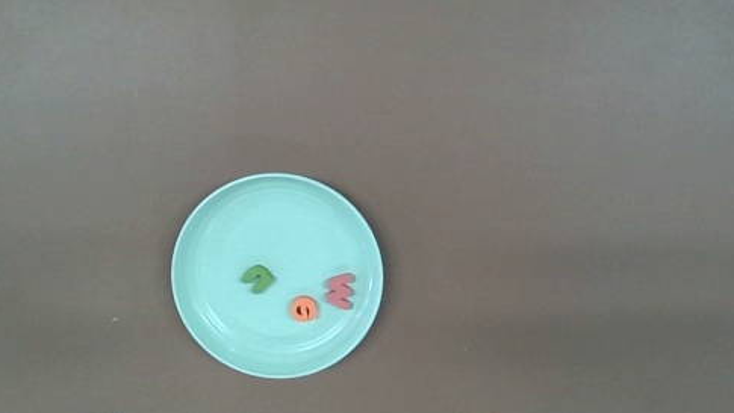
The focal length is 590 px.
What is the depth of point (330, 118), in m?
0.54
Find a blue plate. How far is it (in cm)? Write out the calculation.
Position in the image: (289, 229)
Edge pixels: (171, 276), (383, 276)
Apparent size = 383 - 171 = 212 px
Actual size ≈ 19.9 cm
Depth = focal length · actual size / apparent size = 590 · 19.9 / 212 = 55.4 cm
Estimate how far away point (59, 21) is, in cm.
53.5
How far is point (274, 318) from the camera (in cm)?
57.5
